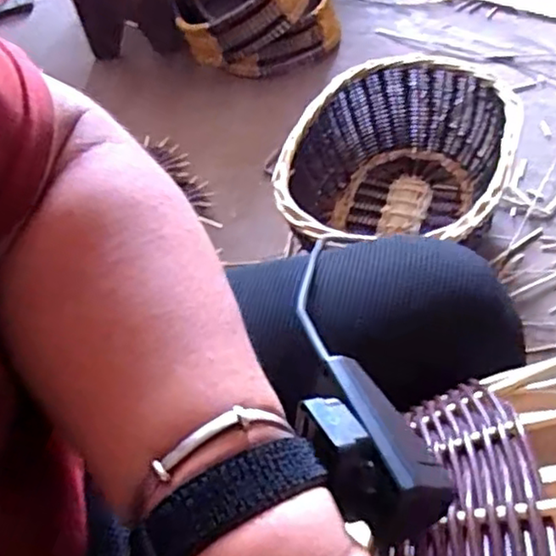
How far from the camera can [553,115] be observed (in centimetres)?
119.9

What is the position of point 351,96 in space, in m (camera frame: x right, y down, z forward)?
(0.122, -0.303, 1.088)

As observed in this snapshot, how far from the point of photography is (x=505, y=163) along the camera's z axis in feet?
2.930

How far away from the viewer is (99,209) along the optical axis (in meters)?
0.270

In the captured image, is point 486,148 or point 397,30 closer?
point 486,148

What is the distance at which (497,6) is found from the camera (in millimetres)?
1419

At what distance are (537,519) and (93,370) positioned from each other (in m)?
0.177

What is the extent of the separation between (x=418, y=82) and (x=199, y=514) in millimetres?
1001

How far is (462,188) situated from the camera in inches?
42.71

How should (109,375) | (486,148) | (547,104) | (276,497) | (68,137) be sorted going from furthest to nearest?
(547,104) > (486,148) > (68,137) > (109,375) > (276,497)

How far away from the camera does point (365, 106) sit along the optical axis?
1122mm

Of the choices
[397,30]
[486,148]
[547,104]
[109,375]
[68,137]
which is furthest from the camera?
[397,30]

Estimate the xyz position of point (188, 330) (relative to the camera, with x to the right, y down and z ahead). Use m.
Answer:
(-0.033, 0.019, 0.255)

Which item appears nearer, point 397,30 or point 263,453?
point 263,453

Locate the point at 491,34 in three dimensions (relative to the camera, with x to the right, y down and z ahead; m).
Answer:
(0.456, -0.519, 1.364)

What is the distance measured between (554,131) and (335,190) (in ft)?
1.382

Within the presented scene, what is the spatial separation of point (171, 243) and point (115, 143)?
0.058 meters

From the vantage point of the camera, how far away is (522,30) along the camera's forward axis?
1366 mm

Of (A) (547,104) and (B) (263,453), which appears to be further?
(A) (547,104)

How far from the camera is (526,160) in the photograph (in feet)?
3.638

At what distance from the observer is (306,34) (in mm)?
1323

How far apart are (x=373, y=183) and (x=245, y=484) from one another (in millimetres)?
930

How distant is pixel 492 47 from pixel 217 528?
1.329m
